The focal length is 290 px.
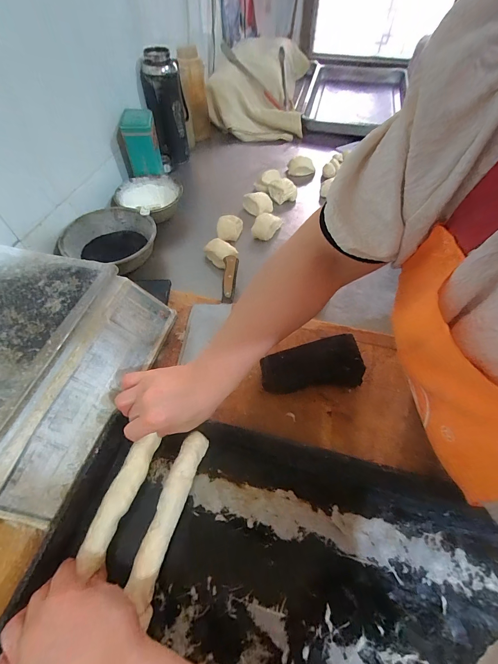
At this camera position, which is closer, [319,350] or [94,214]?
[319,350]

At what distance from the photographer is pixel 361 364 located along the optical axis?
1.474ft

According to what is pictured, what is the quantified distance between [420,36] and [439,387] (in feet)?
7.380

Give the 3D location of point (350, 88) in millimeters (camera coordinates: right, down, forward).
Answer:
(410, -987, 1186)

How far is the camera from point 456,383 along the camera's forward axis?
0.242 metres

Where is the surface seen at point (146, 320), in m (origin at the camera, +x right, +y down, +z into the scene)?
(-0.171, -0.019, 0.486)

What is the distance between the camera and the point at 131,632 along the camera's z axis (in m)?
0.240

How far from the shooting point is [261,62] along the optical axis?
102.4 cm

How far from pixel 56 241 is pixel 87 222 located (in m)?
0.082

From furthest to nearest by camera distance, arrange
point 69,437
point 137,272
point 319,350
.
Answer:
1. point 137,272
2. point 319,350
3. point 69,437

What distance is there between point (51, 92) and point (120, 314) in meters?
1.373

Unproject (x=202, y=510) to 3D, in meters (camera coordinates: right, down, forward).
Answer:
(-0.060, 0.229, 0.376)

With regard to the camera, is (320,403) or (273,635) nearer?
(273,635)

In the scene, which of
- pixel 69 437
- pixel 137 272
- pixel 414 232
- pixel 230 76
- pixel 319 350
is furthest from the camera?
pixel 230 76

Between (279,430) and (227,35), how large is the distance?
148.3 cm

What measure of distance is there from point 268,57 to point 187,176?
0.580 meters

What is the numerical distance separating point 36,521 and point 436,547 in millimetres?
464

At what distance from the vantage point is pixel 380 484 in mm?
382

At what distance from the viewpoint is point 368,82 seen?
119.2cm

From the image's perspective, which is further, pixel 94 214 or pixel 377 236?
pixel 94 214

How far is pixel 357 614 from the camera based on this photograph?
0.322m

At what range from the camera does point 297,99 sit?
1.136 metres

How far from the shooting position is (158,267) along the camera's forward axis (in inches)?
26.53
